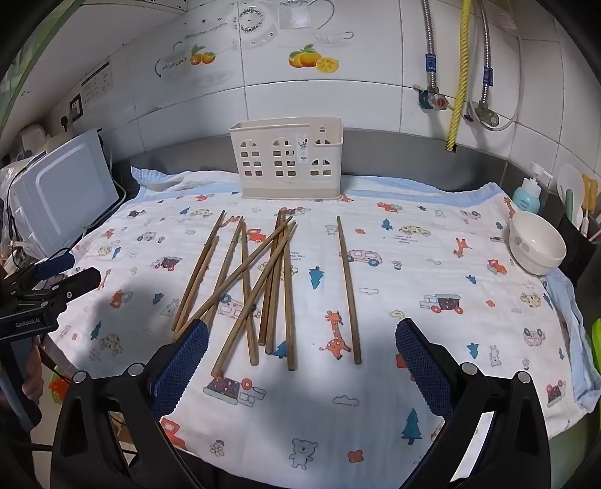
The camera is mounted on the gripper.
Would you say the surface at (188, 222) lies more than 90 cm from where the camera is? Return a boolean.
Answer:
False
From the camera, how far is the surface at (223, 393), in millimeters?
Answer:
Its depth is about 172 mm.
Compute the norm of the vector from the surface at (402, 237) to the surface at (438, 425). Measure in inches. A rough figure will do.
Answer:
approx 10 in
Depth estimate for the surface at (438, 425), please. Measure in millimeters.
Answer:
Roughly 131 mm.
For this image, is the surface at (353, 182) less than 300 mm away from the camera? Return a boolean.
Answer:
False
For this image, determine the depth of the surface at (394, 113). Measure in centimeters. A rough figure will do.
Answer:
39 cm from the camera.
